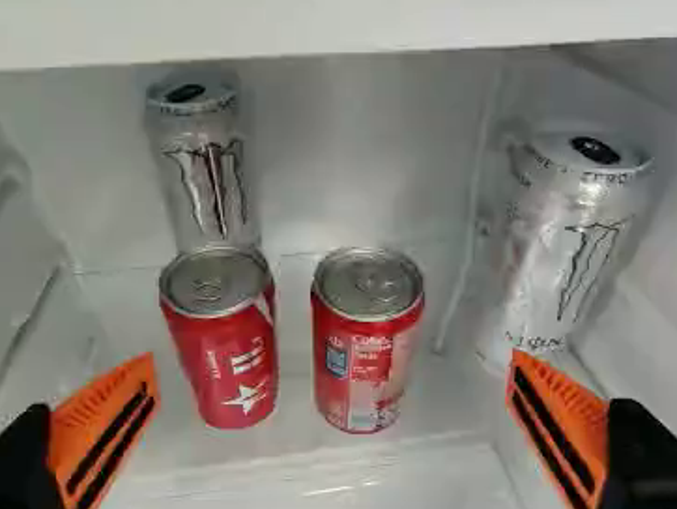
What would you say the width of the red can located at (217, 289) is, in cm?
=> 4.8 cm.
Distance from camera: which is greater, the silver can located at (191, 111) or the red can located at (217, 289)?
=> The silver can.
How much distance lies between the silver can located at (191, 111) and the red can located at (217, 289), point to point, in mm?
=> 110 mm.
